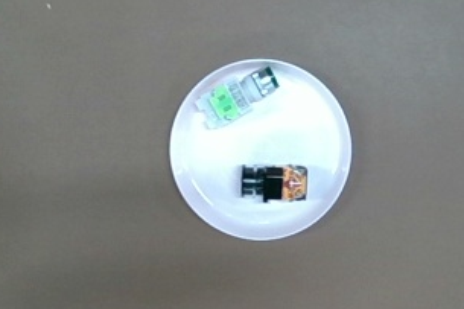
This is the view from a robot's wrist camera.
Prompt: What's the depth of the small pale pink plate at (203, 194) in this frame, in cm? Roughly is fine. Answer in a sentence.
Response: The range from the camera to the small pale pink plate at (203, 194) is 62 cm.

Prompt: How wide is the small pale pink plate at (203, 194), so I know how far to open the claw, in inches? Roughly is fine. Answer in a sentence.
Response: The width of the small pale pink plate at (203, 194) is 7 in.

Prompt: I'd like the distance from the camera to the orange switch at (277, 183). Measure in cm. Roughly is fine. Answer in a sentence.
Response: The estimated depth of the orange switch at (277, 183) from the camera is 60 cm.

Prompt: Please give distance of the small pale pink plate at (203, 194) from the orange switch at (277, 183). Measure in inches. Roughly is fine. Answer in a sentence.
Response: The estimated distance from the orange switch at (277, 183) to the small pale pink plate at (203, 194) is 3 in.

